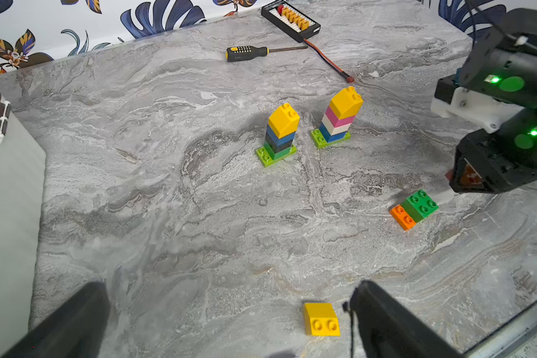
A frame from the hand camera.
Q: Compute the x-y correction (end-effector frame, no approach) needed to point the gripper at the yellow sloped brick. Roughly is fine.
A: 0.10 m to the right / 0.22 m down
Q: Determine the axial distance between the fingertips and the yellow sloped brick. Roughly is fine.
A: 0.13 m
